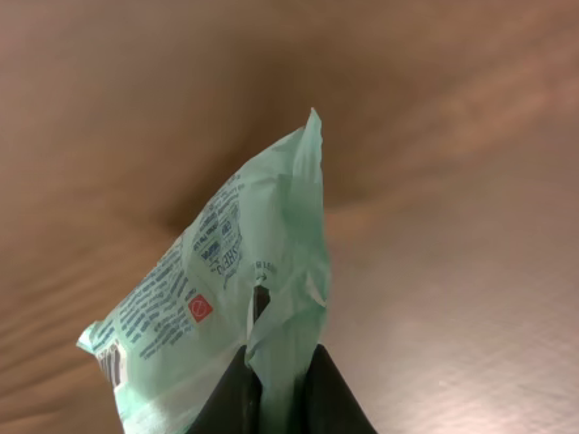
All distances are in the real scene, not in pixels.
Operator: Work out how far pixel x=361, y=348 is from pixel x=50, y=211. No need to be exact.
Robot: Roughly 21 cm in a straight line.
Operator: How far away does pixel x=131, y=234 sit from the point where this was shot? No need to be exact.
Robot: Roughly 25 cm from the viewpoint.
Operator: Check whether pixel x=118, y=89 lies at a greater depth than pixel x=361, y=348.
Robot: Yes
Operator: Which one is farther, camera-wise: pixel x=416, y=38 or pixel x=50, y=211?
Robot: Farther: pixel x=50, y=211
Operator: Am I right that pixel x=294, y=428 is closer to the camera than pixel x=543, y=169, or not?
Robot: Yes
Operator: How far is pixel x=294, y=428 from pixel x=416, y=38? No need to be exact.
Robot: Roughly 21 cm.
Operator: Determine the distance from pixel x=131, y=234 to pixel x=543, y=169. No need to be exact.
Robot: Somewhere around 22 cm.
